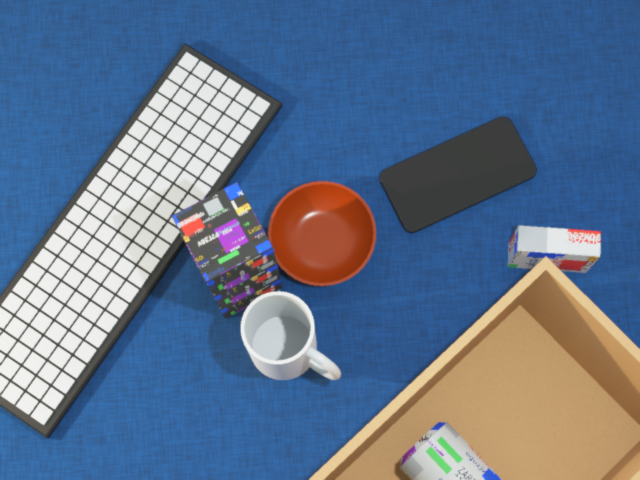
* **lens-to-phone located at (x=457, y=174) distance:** 129 cm
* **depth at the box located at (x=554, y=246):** 120 cm
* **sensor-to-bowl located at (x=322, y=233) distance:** 128 cm
